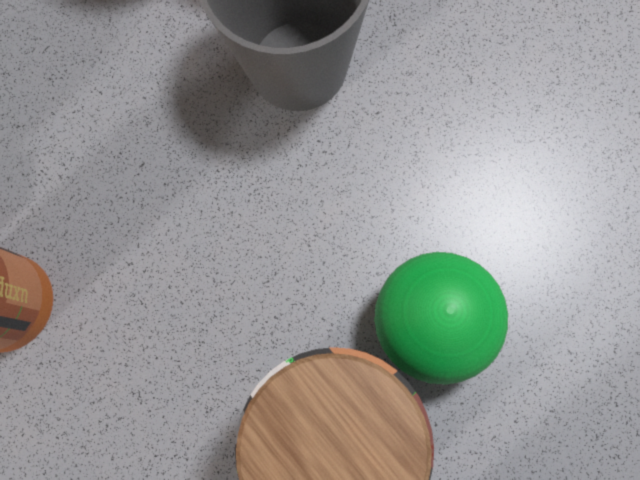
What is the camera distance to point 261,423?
0.270m

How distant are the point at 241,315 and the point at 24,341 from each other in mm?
121

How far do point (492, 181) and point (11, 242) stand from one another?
28.2cm

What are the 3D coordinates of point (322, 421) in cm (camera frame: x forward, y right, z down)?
(26.9, 0.1, 7.2)

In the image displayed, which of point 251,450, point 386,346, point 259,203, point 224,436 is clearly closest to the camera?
point 251,450

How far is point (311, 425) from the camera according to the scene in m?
0.269

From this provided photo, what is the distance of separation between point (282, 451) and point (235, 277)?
5.48 inches

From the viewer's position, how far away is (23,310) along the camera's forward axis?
1.162 ft

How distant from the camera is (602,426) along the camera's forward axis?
363 mm

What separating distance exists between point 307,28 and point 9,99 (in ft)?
0.614

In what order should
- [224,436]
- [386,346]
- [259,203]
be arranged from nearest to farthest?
[386,346], [224,436], [259,203]

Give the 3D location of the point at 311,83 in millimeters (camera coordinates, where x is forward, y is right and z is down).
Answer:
(358, -4, -83)

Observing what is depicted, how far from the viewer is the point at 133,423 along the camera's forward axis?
1.221ft

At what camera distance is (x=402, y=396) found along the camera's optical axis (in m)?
0.270

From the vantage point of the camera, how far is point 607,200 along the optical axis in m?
0.388

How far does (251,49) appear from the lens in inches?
12.28

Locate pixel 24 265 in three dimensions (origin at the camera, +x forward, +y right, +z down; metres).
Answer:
(0.365, -0.159, 0.014)

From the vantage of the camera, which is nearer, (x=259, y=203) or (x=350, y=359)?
(x=350, y=359)

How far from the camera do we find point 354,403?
0.885 ft

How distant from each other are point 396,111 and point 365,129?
0.022 m

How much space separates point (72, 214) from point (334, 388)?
211 millimetres
